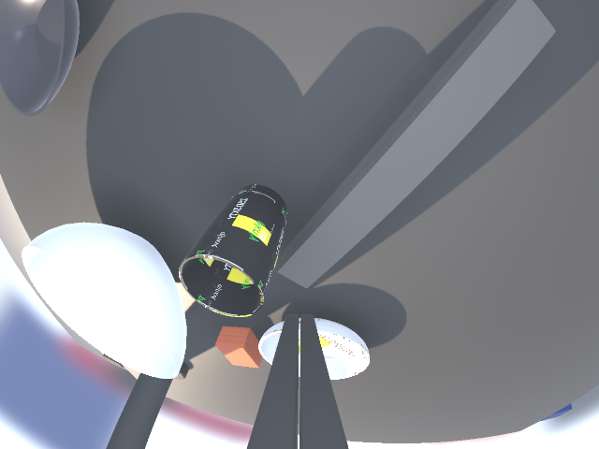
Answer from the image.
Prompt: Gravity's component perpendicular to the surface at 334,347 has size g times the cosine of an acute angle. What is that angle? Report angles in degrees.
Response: Around 0 deg.

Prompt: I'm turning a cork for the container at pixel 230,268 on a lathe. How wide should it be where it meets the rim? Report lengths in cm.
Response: Around 4.1 centimetres.

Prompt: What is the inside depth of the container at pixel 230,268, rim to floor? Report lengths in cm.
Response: Around 6.5 centimetres.

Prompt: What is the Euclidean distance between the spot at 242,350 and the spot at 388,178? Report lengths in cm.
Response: Around 21.9 centimetres.

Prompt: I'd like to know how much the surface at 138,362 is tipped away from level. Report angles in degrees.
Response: Around 85 deg.

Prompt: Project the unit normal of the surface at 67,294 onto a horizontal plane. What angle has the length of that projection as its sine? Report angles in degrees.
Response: Around 73 deg.

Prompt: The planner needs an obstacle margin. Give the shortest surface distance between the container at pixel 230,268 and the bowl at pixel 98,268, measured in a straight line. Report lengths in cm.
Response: Around 4.3 centimetres.

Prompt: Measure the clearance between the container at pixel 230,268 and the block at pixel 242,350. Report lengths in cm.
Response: Around 13.0 centimetres.

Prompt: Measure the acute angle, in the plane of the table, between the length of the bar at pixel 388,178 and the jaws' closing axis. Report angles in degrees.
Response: Around 57 deg.

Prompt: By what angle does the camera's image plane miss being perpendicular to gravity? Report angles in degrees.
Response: Around 38 deg.

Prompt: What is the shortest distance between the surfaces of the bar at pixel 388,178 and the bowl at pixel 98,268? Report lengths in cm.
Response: Around 7.9 centimetres.

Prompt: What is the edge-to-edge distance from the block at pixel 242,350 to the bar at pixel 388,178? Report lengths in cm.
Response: Around 12.1 centimetres.

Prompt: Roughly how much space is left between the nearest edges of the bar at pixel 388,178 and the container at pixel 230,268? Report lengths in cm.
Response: Around 0.9 centimetres.

